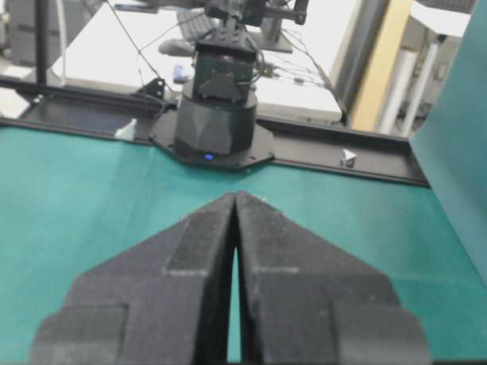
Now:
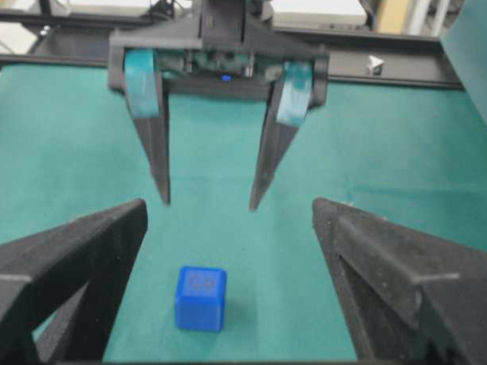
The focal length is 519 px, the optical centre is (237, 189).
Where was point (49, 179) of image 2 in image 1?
[28, 239]
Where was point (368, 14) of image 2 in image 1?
[343, 112]
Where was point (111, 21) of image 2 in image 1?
[103, 96]
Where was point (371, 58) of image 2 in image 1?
[344, 151]
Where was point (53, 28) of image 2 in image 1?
[46, 97]
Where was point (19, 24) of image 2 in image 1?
[13, 90]
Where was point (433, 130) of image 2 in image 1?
[400, 222]
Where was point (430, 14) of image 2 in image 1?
[399, 117]
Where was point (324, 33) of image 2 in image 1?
[301, 124]
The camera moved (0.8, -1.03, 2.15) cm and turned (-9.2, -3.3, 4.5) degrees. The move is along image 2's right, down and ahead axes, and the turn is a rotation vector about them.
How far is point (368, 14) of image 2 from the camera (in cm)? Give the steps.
In image 1: (343, 112)
Lens distortion: small
With the camera's turn undone = (343, 112) rotated by (9.2, 3.3, -4.5) degrees = (369, 12)
Shift in y = 12 - 14 = -2 px, too small to triangulate
Depth by eye ≈ 106.6 cm
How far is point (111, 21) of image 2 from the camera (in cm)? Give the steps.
In image 1: (103, 96)
Lens distortion: small
With the camera's turn undone = (103, 96) rotated by (9.2, 3.3, -4.5) degrees = (119, 19)
Shift in x = 119 - 111 = 8 px, too small to triangulate
Depth by eye ≈ 82.4 cm
